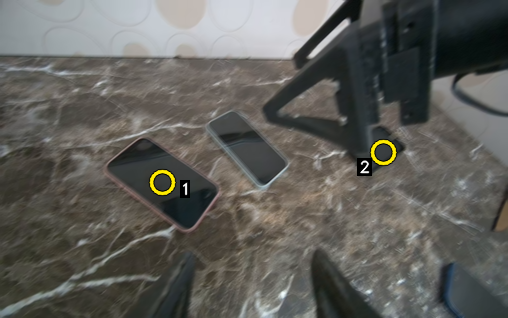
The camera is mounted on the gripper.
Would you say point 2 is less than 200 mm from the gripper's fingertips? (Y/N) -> N
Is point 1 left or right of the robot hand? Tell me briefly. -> Should be left.
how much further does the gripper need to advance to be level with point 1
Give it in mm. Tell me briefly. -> About 148 mm.
